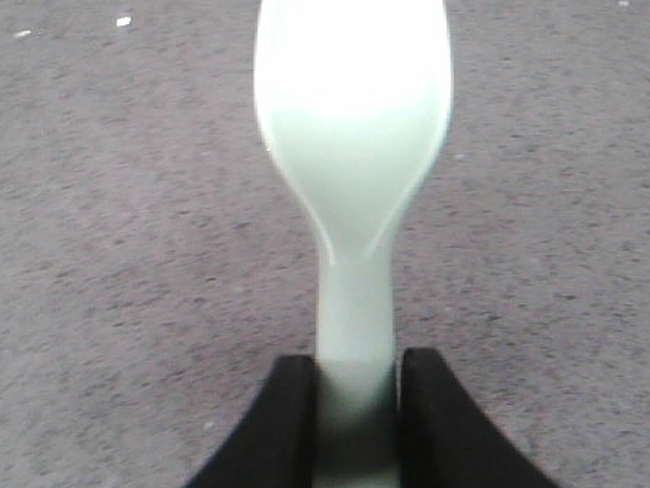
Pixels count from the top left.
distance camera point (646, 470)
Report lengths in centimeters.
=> The depth is 35.4 centimeters.
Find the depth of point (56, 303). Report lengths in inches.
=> Close to 14.5 inches.
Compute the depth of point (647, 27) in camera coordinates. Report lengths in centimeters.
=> It's roughly 42.3 centimeters from the lens.
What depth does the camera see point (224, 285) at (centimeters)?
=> Point (224, 285) sits about 37.3 centimeters away.
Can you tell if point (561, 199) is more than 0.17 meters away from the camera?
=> yes
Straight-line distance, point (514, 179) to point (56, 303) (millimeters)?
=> Best guess: 254 millimeters.
